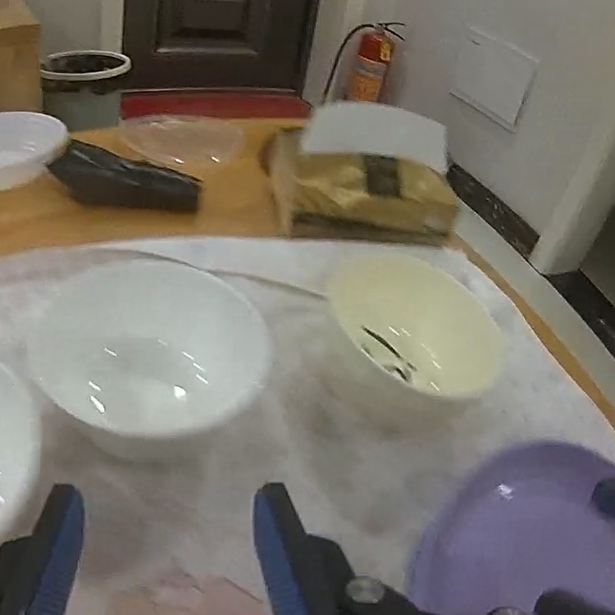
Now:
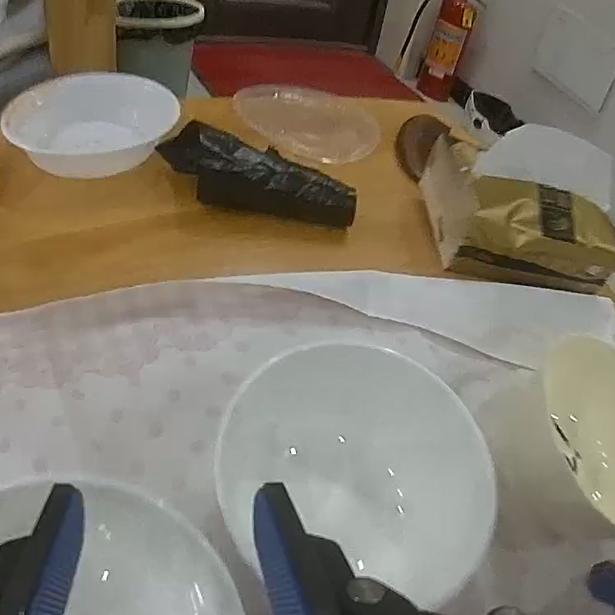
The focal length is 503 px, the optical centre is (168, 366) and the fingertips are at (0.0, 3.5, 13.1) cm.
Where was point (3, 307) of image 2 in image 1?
out of view
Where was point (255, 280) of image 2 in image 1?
[106, 246]
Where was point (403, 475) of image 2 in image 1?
[208, 368]
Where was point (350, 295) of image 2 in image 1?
[187, 254]
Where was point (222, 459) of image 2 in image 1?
[47, 356]
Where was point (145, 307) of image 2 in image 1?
[21, 274]
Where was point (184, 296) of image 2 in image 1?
[52, 264]
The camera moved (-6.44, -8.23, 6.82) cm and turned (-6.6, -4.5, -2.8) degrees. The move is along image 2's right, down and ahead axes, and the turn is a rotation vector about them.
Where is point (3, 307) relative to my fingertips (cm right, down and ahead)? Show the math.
In image 1: out of view, so can't triangulate
Depth ≈ 29.4 cm
Right of the camera ≈ -10.1 cm
Down from the camera ≈ -3.6 cm
From the fingertips = (right, down, depth) - fingertips = (-10.1, -3.6, 29.4) - (0.0, 3.5, 13.1) = (-10.1, -7.1, 16.3) cm
Would the fingertips close on that exact spot? no
